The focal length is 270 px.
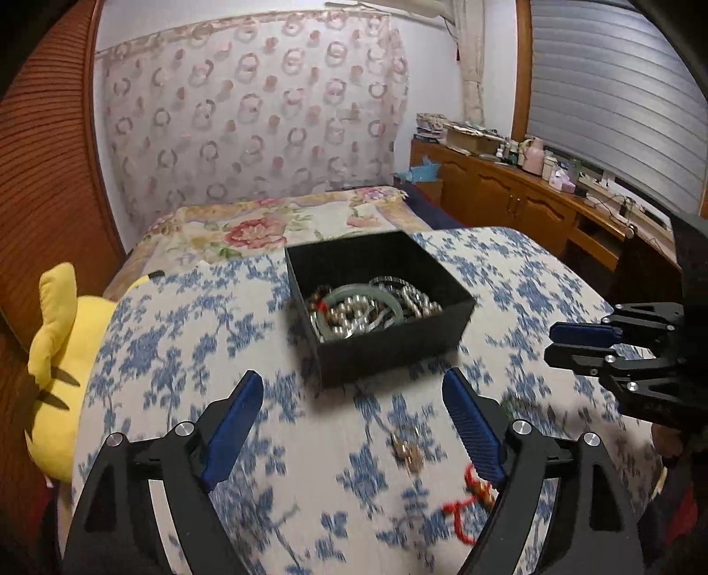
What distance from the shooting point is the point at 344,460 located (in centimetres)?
15.8

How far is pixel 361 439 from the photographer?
0.170 m

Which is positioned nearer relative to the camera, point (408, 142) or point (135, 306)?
point (135, 306)

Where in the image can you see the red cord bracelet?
[464, 508]

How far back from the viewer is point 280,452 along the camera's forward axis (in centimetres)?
15.9

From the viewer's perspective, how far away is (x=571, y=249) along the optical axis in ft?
3.481

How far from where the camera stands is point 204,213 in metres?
1.127

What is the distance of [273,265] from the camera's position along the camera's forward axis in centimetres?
32.9

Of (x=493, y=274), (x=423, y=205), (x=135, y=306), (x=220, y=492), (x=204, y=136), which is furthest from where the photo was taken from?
(x=204, y=136)

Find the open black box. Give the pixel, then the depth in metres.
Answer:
(442, 349), 0.225 metres

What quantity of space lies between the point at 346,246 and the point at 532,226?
1.391m

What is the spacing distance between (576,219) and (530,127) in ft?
3.164

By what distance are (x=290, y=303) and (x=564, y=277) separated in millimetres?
411

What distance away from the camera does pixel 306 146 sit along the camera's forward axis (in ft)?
5.802

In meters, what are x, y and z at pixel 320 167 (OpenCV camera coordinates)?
(-0.258, -1.025, 1.907)

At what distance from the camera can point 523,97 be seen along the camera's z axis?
123.6 cm

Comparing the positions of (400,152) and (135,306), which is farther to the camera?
(400,152)

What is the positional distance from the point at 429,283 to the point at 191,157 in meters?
1.997

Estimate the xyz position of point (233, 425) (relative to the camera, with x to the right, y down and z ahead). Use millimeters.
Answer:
(-40, 42, 78)

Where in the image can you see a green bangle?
[358,305]

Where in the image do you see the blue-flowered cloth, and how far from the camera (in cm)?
(186,354), 21.7 cm

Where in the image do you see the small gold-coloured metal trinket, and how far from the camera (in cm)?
(408, 452), 15.7 cm
